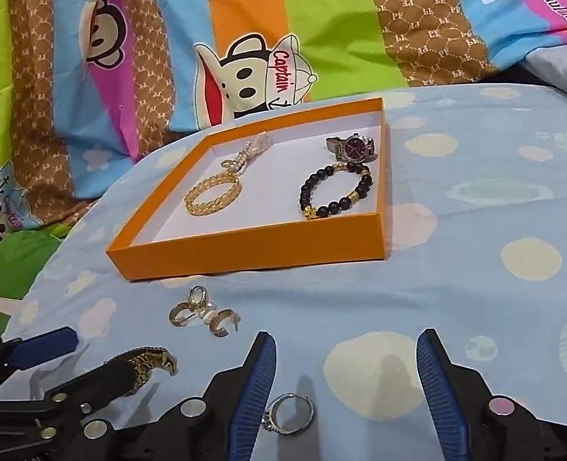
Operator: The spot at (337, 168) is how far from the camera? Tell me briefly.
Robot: 28.7 cm, roughly.
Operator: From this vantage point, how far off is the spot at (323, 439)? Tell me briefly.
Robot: Looks like 12.2 cm.
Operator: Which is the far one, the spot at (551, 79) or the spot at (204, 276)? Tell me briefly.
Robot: The more distant is the spot at (551, 79).
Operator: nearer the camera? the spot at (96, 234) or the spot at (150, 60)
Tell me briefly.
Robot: The spot at (96, 234) is closer.
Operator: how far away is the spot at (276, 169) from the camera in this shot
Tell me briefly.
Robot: It's roughly 33.0 cm from the lens.
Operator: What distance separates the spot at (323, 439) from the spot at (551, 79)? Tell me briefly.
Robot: About 46.8 cm, straight-line.
